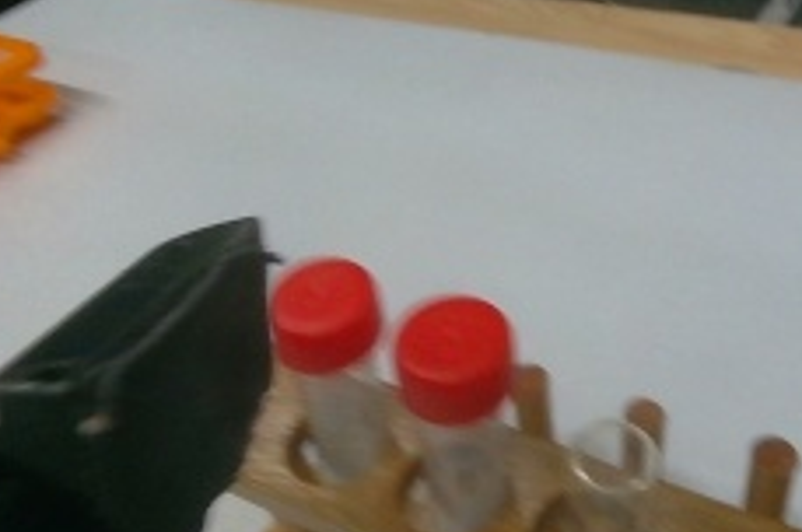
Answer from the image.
Could you tell me whether the red cap at (453, 341) would fit into a gap 1.3 in wide?
yes
